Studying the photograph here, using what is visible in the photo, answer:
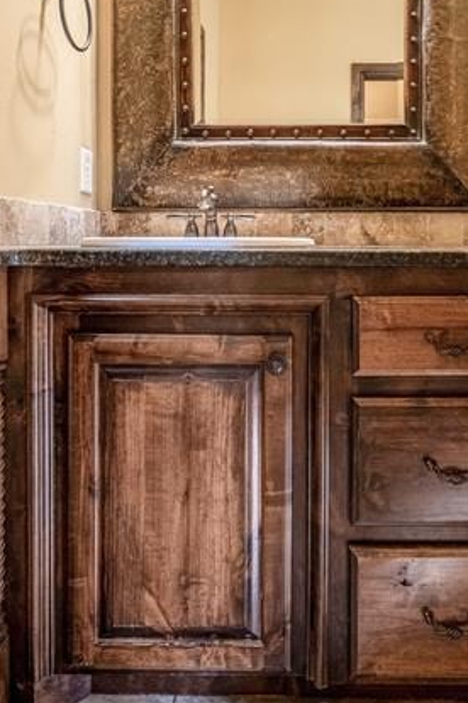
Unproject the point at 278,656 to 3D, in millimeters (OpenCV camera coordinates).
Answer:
(87, 535, 1301)

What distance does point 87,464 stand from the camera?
1.28 m

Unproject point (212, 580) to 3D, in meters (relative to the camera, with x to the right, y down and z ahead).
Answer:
(-0.03, 0.40, 1.29)

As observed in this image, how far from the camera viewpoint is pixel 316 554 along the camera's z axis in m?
1.26

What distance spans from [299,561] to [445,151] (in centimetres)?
109

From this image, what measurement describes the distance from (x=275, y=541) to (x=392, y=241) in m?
0.87

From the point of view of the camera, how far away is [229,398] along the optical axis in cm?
124

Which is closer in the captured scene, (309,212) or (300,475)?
(300,475)

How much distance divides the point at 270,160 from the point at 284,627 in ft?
3.60

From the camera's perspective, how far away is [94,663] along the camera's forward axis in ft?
4.39

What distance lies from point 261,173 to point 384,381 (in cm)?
80

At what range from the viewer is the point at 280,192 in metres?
1.77

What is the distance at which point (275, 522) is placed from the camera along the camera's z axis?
126cm

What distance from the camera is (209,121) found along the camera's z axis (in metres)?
1.76

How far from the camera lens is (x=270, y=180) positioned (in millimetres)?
1763

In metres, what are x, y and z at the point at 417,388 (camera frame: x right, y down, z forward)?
(0.33, 0.06, 1.19)

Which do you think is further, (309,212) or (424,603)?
(309,212)

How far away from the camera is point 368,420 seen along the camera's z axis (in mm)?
1201

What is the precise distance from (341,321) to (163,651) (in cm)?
67

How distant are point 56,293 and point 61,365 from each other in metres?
0.13

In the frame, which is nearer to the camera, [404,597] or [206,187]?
[404,597]
